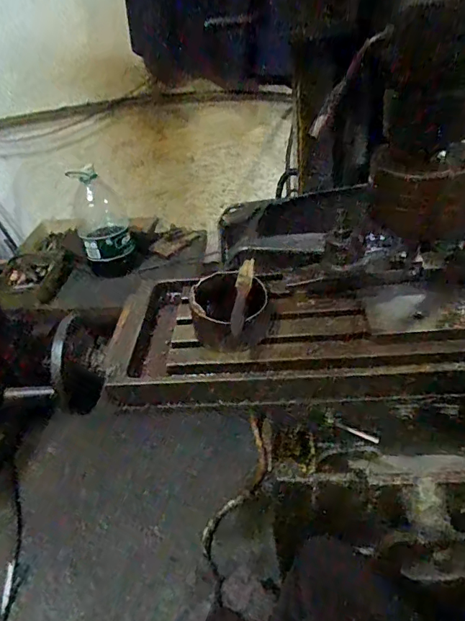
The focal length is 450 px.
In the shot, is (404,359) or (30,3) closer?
(404,359)

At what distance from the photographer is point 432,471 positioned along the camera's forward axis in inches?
24.35

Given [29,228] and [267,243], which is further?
[29,228]

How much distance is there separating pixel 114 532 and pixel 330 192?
3.591 feet

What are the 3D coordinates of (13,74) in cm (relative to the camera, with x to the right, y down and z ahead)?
(-77.2, -83.0, 157.1)

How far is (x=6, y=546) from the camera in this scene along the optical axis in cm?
131.0

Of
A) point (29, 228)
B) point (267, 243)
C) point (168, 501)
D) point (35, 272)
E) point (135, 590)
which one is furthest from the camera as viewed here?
point (29, 228)

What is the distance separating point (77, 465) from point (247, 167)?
1242 mm

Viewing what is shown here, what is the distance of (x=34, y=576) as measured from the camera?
3.895 ft

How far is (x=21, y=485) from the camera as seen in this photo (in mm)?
1511

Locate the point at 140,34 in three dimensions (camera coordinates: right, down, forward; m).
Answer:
(-0.283, -0.846, 1.368)

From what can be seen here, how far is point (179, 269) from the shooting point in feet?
5.25

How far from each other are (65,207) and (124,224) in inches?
18.51

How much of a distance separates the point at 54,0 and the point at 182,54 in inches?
16.30

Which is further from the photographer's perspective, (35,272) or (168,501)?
(35,272)

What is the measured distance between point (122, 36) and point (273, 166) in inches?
27.62

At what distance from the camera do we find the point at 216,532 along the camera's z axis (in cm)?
132.2

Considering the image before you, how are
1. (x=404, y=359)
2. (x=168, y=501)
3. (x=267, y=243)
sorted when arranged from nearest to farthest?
(x=404, y=359), (x=267, y=243), (x=168, y=501)

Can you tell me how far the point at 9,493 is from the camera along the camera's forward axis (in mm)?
1493

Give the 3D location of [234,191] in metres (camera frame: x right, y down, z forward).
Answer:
(0.007, -0.475, 1.789)

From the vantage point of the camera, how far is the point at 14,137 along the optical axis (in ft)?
5.67

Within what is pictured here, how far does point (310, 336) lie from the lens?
604 millimetres

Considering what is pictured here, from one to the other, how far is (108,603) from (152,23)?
160.9cm
